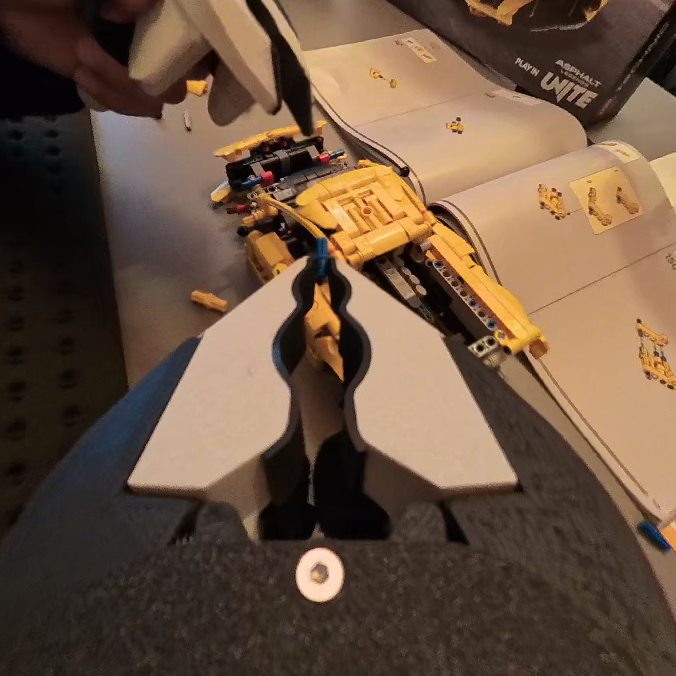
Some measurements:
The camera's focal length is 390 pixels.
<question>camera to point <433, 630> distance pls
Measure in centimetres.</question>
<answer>4.8cm.</answer>
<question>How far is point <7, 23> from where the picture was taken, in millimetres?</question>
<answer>193mm.</answer>
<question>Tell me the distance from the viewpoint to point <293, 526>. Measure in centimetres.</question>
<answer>21.0cm.</answer>
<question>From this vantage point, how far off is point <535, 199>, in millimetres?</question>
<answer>286mm.</answer>
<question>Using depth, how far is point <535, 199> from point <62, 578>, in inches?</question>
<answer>12.8in.</answer>
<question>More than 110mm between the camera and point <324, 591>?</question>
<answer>No.</answer>
